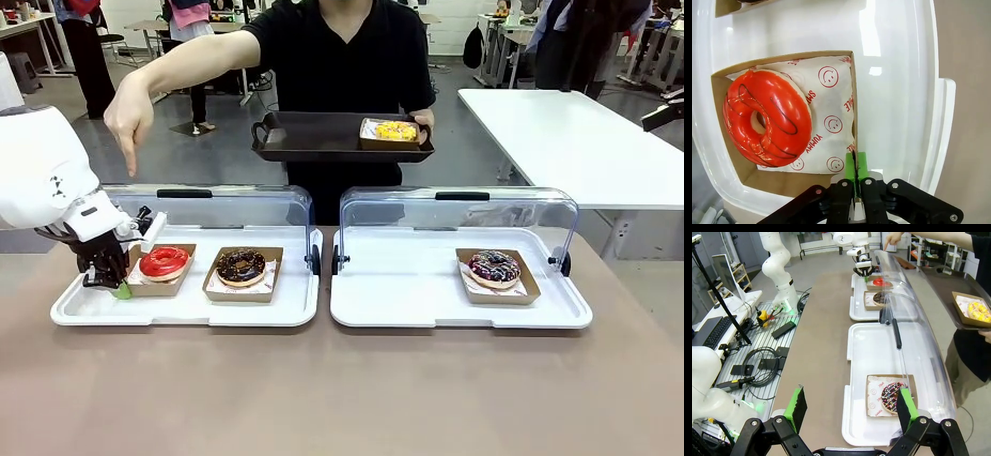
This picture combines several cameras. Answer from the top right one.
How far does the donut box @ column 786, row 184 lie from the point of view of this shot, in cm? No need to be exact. 17 centimetres
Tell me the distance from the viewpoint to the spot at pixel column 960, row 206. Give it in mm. 182 millimetres
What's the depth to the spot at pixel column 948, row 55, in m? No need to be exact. 0.13 metres
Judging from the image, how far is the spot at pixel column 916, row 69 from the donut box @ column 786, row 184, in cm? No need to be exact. 17 centimetres
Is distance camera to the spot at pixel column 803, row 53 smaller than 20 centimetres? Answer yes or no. Yes
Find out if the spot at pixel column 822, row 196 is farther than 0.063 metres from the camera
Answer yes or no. Yes
